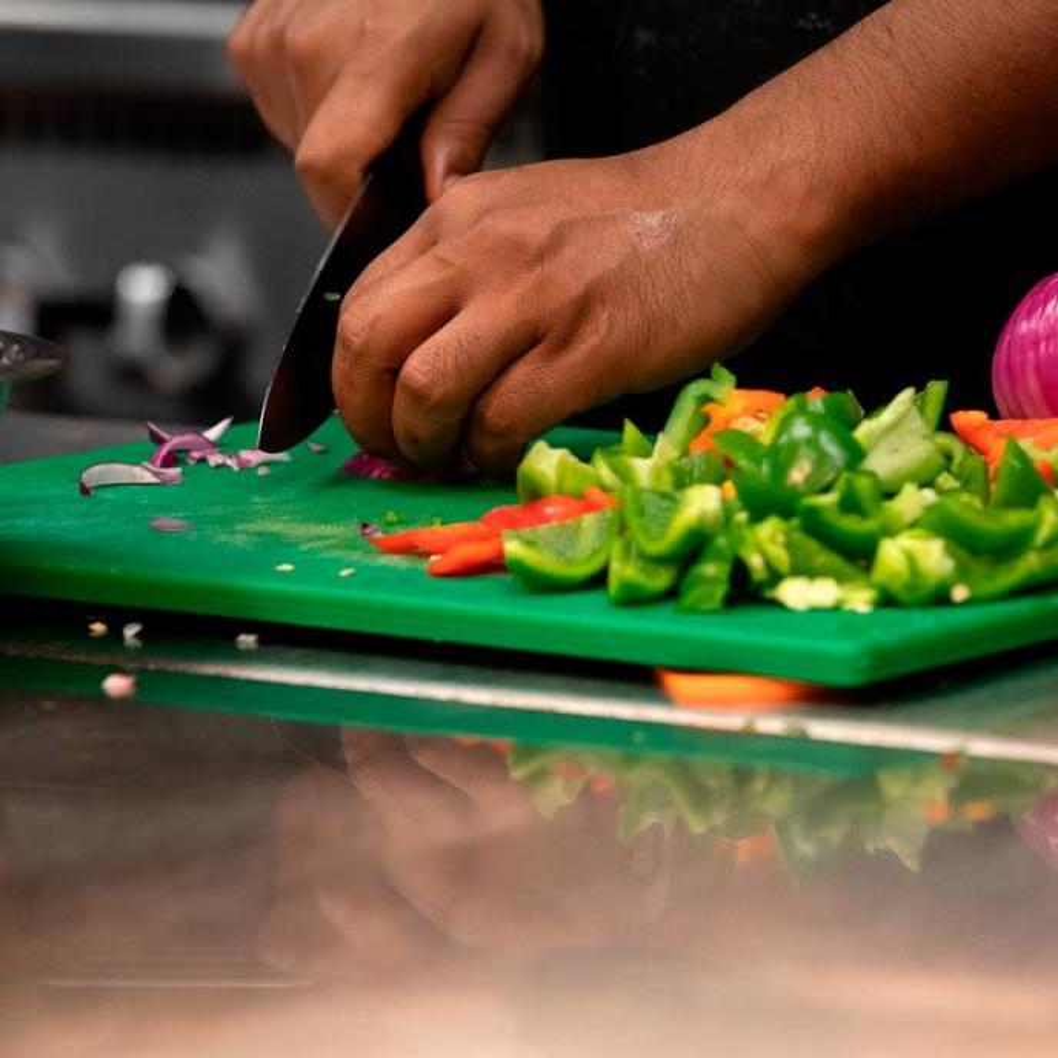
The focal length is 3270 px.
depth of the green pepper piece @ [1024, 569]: 29.1 in
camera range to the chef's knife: 38.4 in
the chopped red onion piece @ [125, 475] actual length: 1.1 in
